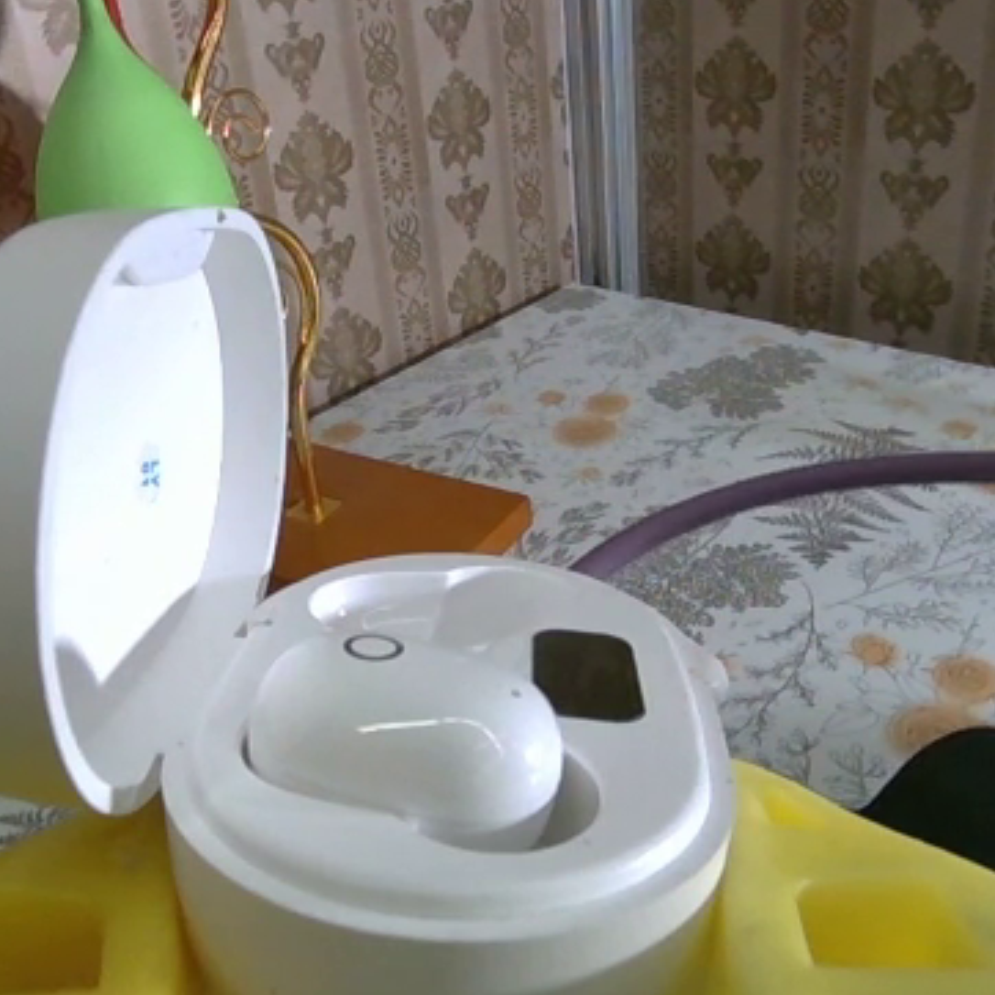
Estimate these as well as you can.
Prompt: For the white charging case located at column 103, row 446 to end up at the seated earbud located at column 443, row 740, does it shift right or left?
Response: right

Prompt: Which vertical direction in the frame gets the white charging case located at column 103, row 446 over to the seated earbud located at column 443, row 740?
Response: down

